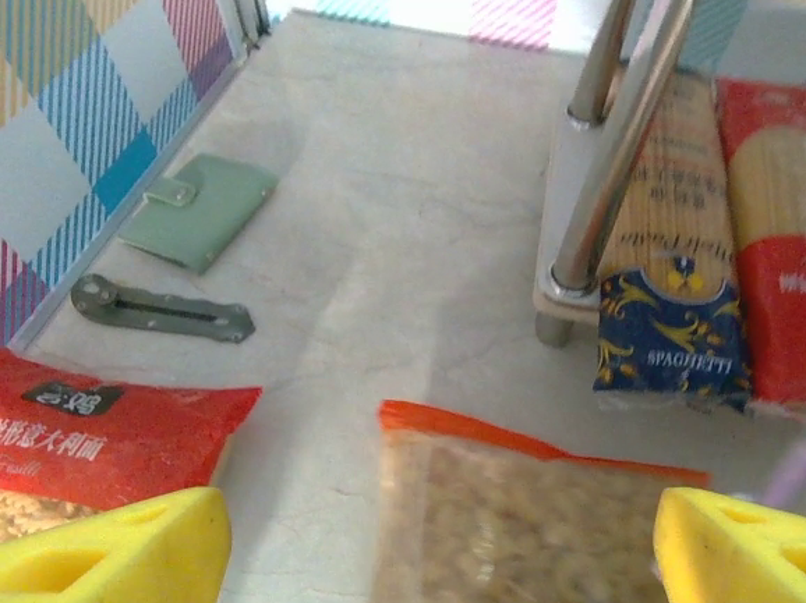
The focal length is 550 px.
side offset the tan-brown spaghetti pack located at (x=670, y=256) - right: 128 mm
depth at the tan-brown spaghetti pack located at (x=670, y=256) - 302 mm
